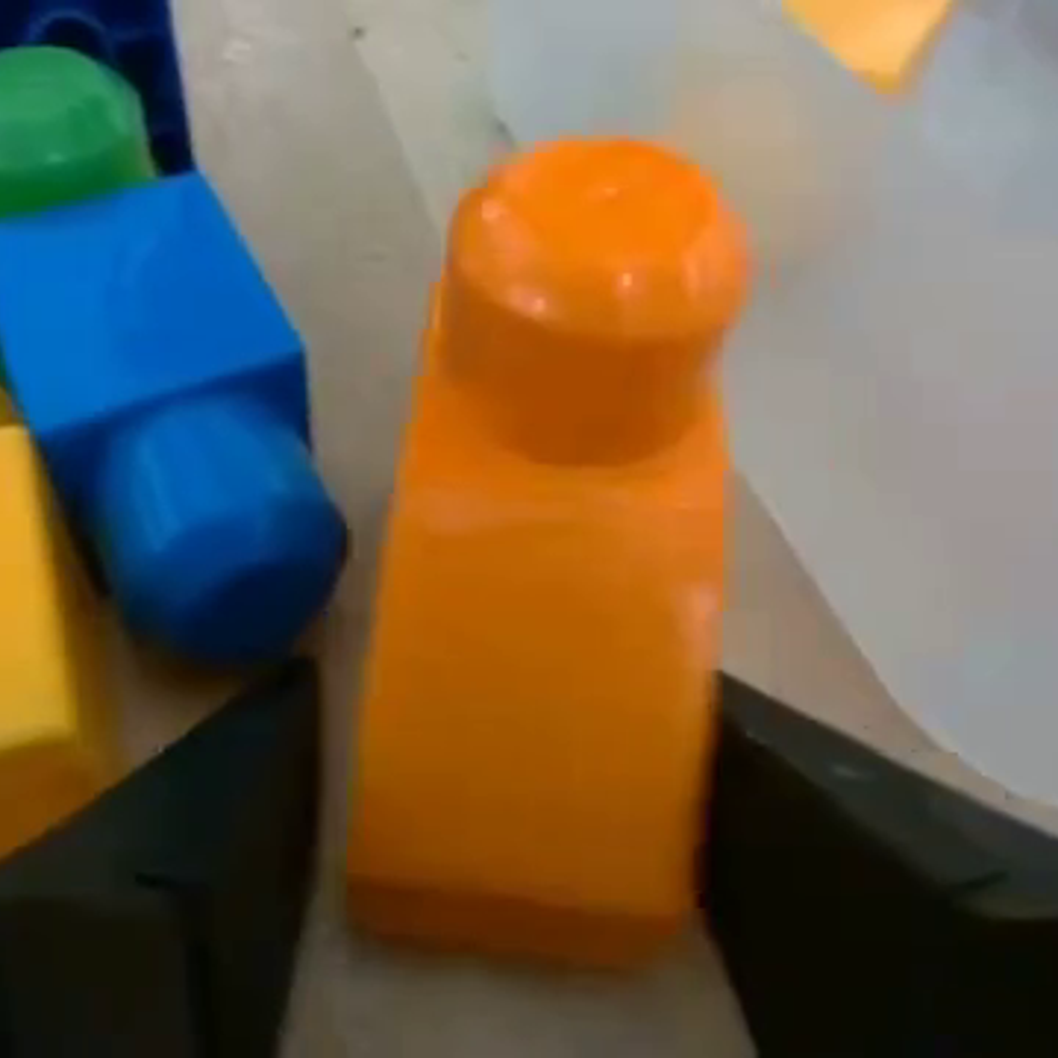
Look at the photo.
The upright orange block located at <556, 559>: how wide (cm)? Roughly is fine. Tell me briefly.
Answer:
The upright orange block located at <556, 559> is approximately 3 centimetres in width.
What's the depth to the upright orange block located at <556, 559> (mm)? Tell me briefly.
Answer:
The upright orange block located at <556, 559> lies at roughly 87 millimetres from the camera.
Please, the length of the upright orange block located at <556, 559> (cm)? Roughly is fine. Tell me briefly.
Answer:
Judging from the image, the upright orange block located at <556, 559> is about 8 centimetres long.
